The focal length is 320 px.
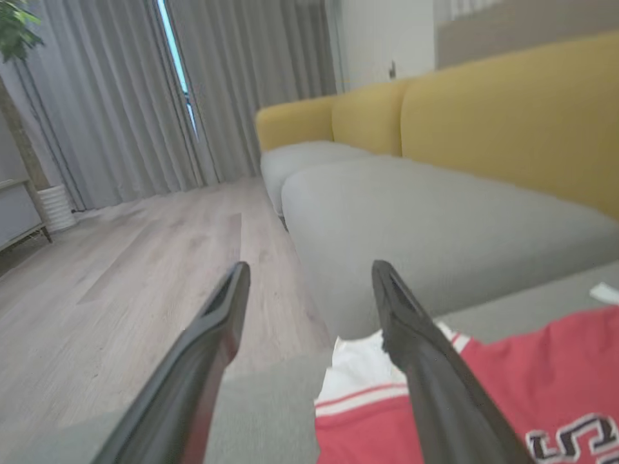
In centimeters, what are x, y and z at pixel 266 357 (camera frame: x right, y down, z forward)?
(-11.8, 34.8, 85.4)

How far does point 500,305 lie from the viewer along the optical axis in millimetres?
375

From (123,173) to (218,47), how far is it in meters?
1.591

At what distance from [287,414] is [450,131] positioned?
114.4 centimetres

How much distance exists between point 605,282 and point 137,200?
3.647 m

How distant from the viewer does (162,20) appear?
9.616 feet

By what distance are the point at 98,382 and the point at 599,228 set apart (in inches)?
49.43

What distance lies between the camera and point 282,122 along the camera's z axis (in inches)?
101.68

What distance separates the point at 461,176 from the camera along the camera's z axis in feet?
3.080

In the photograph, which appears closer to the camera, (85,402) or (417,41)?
(85,402)

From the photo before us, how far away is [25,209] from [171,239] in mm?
1152

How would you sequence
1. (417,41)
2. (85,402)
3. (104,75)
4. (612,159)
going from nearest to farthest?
(612,159) → (85,402) → (417,41) → (104,75)

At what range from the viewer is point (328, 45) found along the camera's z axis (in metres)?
3.279

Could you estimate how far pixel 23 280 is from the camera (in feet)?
5.541

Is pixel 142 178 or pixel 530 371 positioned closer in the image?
pixel 530 371

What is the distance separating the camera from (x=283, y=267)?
1346 mm

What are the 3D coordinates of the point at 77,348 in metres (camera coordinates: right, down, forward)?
(-0.787, 0.396, 1.025)

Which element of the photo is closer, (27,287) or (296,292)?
(296,292)

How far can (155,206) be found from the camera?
9.517 ft

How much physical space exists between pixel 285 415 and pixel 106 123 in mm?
3664

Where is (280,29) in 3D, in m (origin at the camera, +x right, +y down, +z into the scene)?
(-0.289, -1.990, 3.148)

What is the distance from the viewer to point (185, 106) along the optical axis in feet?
10.460

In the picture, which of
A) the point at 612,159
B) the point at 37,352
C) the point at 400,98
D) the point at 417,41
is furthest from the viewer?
the point at 417,41
